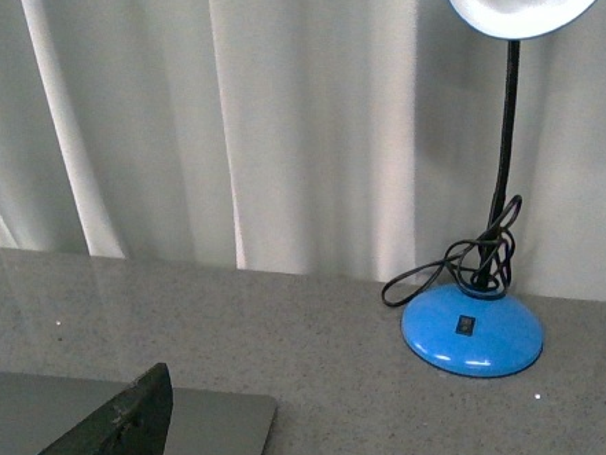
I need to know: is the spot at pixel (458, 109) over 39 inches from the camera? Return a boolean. false
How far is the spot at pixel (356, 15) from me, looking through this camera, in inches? 20.5
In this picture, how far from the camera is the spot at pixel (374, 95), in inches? 21.5
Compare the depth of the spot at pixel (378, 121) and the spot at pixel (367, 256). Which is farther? spot at pixel (367, 256)
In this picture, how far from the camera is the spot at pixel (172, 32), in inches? 22.7
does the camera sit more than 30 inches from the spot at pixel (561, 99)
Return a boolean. false
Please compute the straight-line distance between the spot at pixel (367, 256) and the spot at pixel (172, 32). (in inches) 12.6
